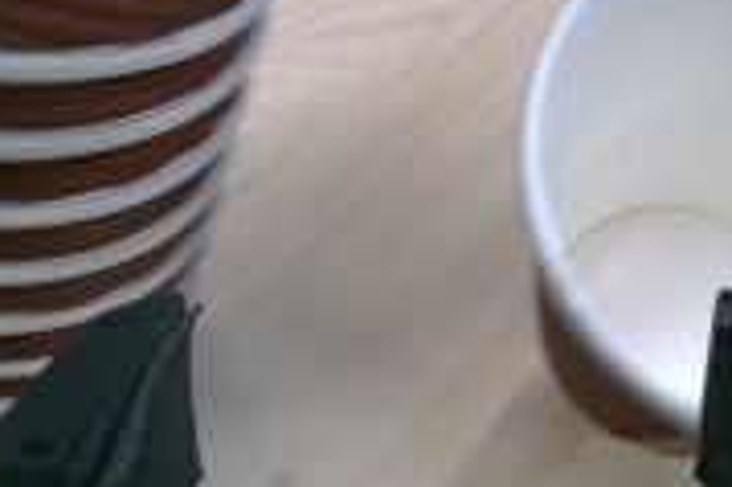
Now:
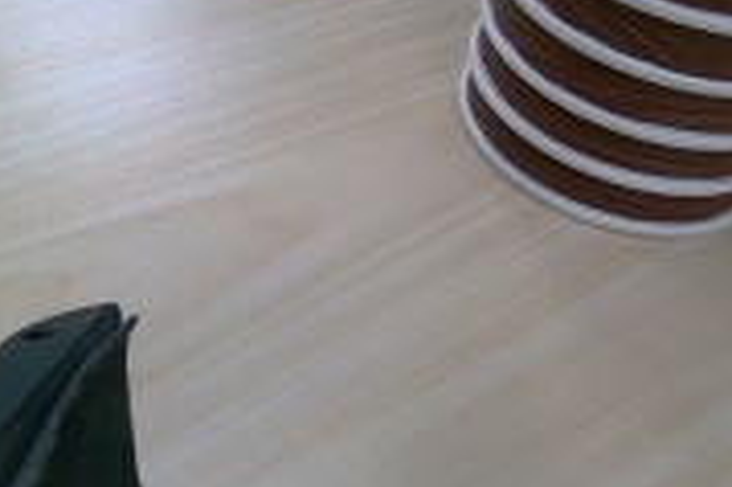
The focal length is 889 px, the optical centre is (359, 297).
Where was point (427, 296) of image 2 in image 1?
out of view
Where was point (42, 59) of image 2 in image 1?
out of view
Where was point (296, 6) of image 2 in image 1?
out of view
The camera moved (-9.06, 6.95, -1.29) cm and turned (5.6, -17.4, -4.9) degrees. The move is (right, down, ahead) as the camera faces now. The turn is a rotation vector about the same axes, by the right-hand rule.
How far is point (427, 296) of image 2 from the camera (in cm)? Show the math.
In image 1: out of view, so can't triangulate
Estimated depth ≈ 19.9 cm
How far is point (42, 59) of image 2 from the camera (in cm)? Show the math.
In image 1: out of view, so can't triangulate
Estimated depth ≈ 23.6 cm
